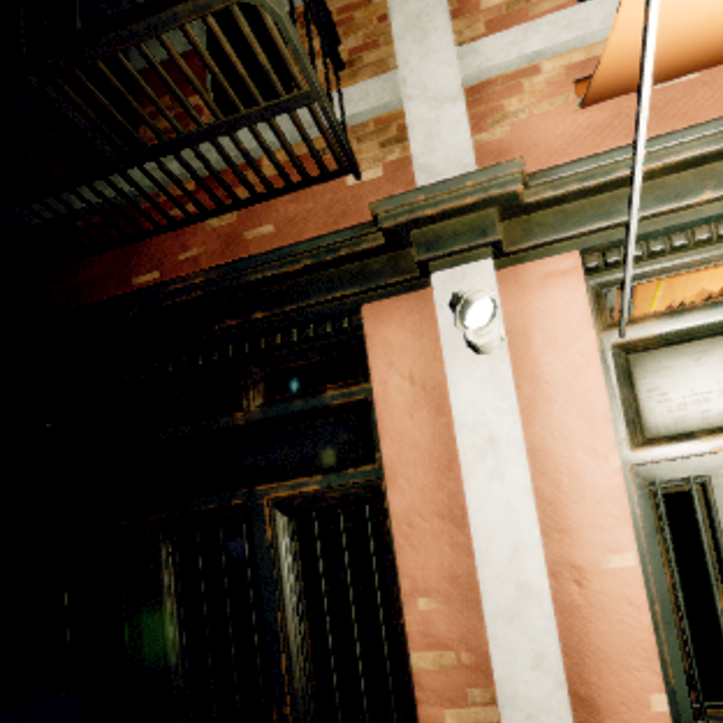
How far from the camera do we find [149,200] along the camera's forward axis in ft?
13.4

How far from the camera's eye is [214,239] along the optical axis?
431cm

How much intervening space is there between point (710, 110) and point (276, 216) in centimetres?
211

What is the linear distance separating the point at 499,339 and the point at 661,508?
1.07 meters

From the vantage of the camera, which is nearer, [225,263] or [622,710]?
[622,710]

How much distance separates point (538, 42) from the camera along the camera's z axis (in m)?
4.03

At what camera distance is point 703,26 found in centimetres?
301

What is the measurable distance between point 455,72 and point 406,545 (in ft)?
7.63

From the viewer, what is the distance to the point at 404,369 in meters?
3.79

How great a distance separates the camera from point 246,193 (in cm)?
433

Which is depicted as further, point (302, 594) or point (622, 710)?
point (302, 594)

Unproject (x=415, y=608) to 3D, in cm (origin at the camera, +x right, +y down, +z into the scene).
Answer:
(26, 119, 342)

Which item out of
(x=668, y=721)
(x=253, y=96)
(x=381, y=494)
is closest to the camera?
(x=668, y=721)

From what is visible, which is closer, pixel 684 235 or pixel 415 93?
pixel 684 235

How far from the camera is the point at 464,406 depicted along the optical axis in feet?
11.5

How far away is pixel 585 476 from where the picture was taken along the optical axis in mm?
3421

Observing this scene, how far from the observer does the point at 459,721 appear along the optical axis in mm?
3211

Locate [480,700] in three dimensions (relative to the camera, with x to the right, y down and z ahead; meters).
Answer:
(0.54, 1.56, 3.22)

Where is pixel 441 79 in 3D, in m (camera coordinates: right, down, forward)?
(0.37, -1.33, 4.03)

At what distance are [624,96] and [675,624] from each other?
247cm

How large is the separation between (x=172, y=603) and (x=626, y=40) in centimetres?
329

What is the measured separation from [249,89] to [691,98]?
2.02 meters

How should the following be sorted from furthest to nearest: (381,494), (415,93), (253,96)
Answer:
(415,93), (381,494), (253,96)
